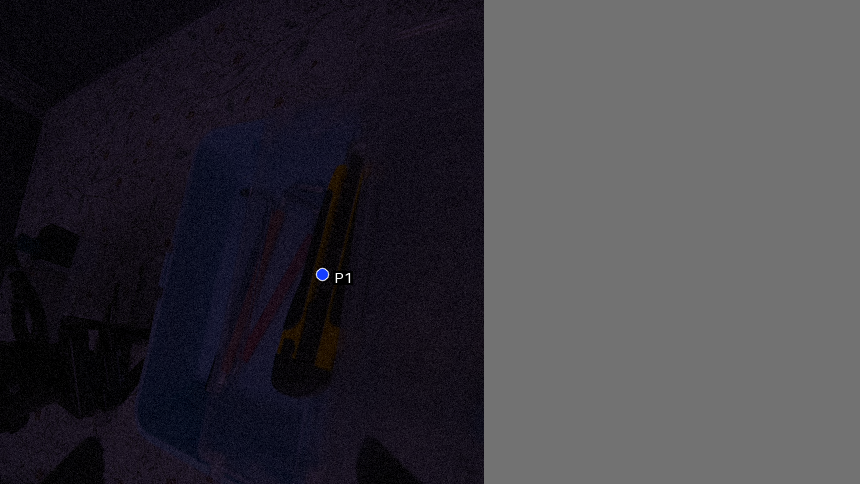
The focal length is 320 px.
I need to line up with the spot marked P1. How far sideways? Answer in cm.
About 5.9 centimeters to the right.

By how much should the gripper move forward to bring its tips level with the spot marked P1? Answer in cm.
It's 11.3 centimeters.

